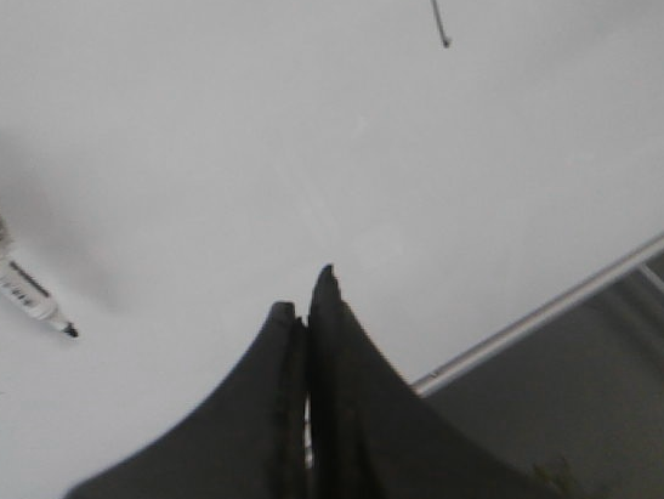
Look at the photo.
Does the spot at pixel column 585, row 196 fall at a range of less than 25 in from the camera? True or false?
True.

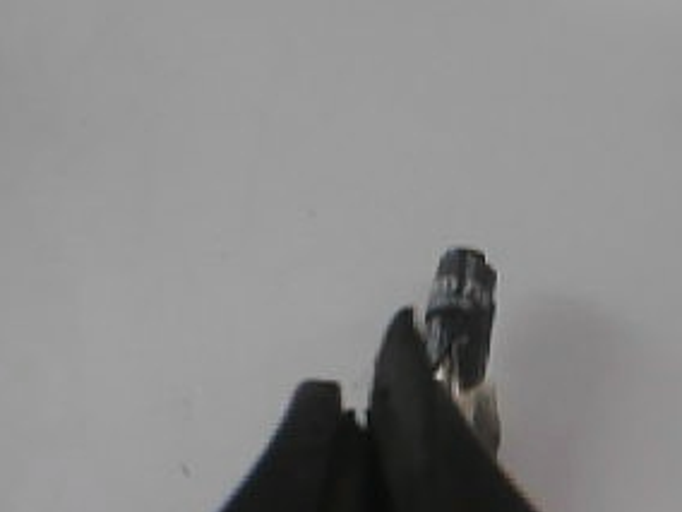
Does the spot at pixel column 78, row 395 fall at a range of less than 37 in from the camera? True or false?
True.

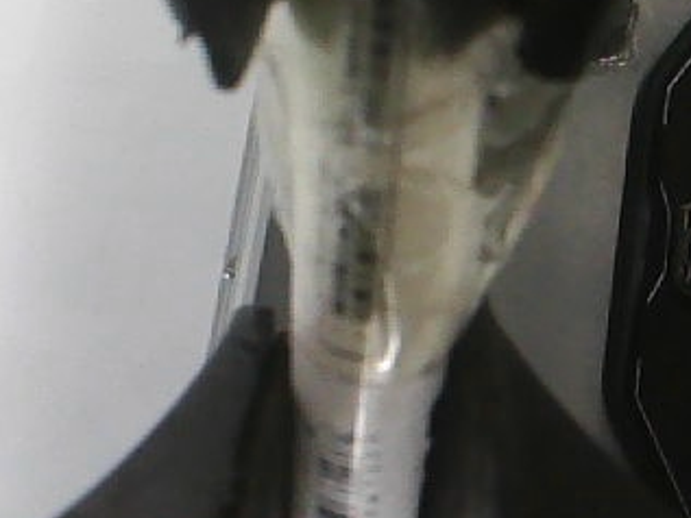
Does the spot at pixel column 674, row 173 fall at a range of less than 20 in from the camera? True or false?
False.

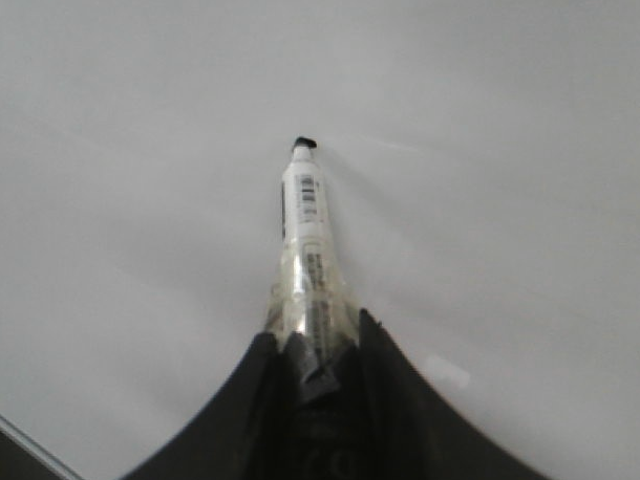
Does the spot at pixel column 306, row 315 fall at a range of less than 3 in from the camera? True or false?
False.

